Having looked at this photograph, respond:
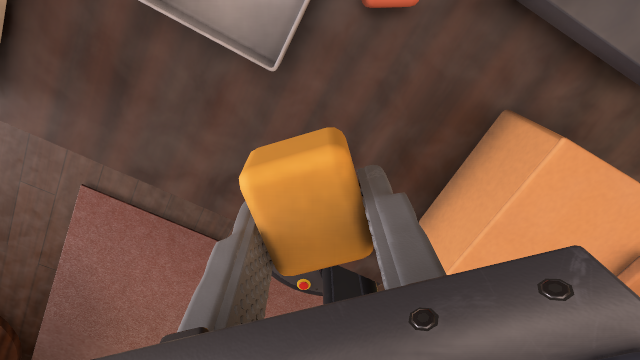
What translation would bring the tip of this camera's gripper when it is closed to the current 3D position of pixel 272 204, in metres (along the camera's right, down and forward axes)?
(-0.015, -0.001, -0.034)

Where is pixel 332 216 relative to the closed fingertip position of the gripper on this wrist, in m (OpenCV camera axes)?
(0.006, 0.003, -0.031)

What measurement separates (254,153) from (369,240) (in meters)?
0.054

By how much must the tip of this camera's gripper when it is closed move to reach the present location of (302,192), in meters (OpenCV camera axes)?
(-0.004, -0.005, -0.036)

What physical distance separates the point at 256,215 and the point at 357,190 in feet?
0.119

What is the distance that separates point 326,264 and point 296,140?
0.157ft

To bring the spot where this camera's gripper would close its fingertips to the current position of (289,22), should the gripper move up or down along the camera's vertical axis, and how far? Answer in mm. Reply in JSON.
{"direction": "up", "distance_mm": 145}

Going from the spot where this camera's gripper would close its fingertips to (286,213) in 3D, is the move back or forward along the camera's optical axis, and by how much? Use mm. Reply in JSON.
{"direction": "back", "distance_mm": 32}

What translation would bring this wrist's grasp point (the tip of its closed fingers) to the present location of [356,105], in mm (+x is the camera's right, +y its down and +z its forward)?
(37, -82, 190)

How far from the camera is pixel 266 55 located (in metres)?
0.318

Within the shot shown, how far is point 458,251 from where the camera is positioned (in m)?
0.317

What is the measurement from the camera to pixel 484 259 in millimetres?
310

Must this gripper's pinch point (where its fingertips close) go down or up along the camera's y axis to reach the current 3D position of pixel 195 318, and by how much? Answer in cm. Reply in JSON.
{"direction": "down", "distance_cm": 2.7}

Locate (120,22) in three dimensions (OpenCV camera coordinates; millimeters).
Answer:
(-175, -138, 312)

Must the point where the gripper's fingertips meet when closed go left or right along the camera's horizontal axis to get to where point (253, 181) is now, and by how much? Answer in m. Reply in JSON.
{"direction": "left", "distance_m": 0.020}

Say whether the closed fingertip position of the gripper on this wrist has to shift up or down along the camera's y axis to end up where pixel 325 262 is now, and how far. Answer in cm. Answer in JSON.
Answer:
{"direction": "down", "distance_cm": 2.1}

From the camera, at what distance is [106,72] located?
0.330 metres

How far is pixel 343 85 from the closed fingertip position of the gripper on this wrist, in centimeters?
20.9

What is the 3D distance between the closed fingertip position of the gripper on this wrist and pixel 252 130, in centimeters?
21.8

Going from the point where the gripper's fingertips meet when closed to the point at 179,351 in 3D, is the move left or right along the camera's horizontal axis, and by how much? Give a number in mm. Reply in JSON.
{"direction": "left", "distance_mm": 25}
